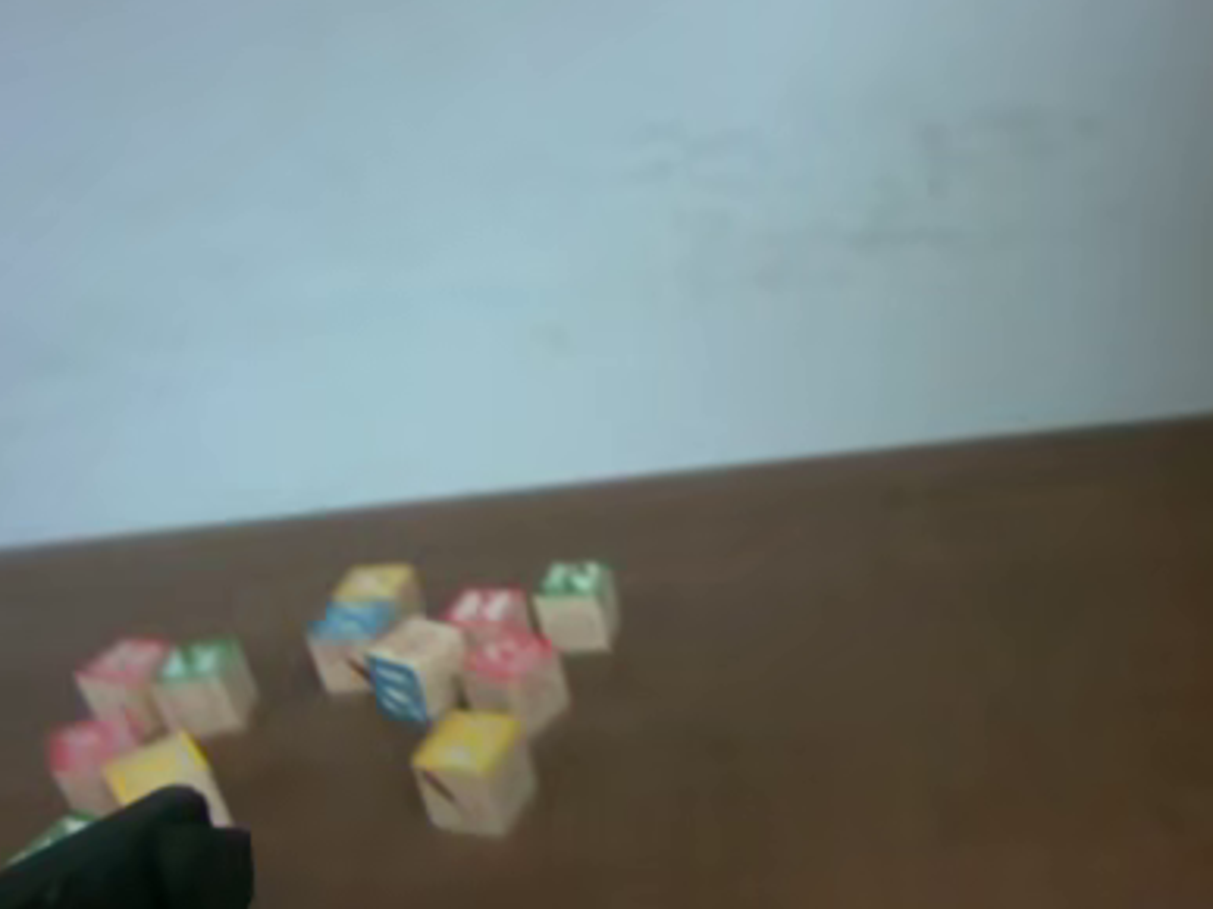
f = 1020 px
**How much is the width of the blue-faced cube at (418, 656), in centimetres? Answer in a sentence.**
The real width of the blue-faced cube at (418, 656) is roughly 3.8 cm.

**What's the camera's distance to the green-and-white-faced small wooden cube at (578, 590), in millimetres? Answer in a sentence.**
The camera is separated from the green-and-white-faced small wooden cube at (578, 590) by 468 mm.

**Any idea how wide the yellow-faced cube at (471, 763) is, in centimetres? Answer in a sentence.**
The yellow-faced cube at (471, 763) is approximately 4.2 cm in width.

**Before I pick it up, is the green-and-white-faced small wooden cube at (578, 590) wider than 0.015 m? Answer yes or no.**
yes

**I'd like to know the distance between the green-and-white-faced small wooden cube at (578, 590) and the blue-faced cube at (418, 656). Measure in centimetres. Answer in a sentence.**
The straight-line distance between the green-and-white-faced small wooden cube at (578, 590) and the blue-faced cube at (418, 656) is 7.7 cm.

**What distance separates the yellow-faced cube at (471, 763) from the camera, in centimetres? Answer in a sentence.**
The camera is separated from the yellow-faced cube at (471, 763) by 36.4 cm.

